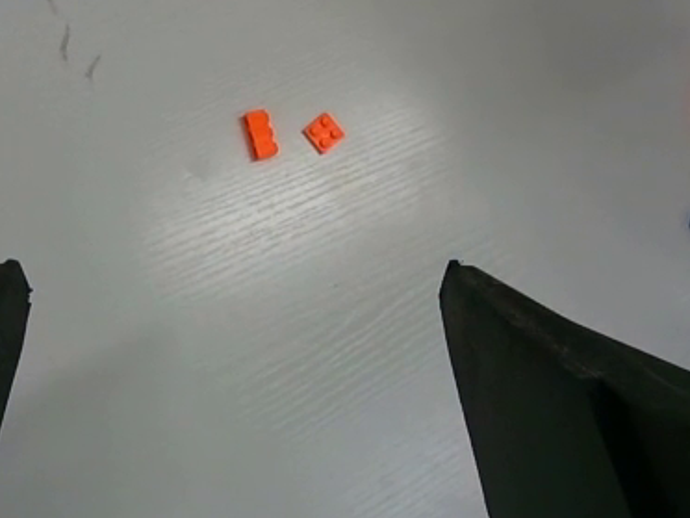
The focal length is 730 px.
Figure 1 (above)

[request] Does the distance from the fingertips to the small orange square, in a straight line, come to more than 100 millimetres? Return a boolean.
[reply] True
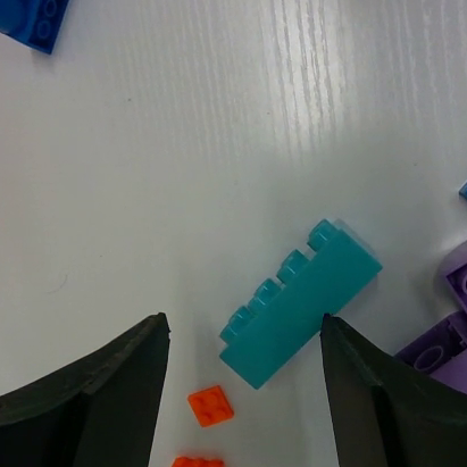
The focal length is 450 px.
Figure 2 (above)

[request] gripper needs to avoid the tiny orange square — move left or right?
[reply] right
